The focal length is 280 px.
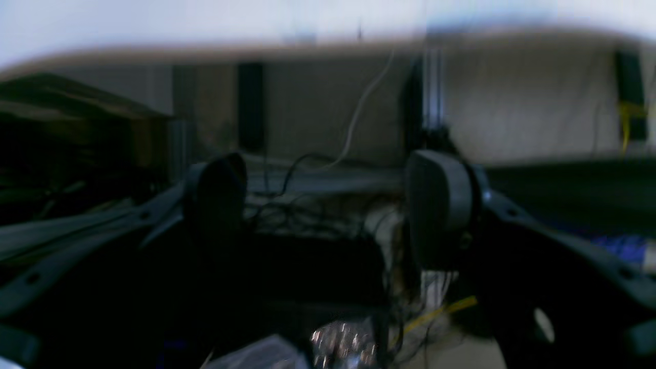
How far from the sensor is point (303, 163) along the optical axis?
0.566 meters

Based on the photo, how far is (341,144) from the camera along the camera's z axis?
561 mm

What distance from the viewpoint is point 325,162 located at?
56.4cm

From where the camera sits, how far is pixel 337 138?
56.1 centimetres

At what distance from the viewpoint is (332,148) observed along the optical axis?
1.846 feet
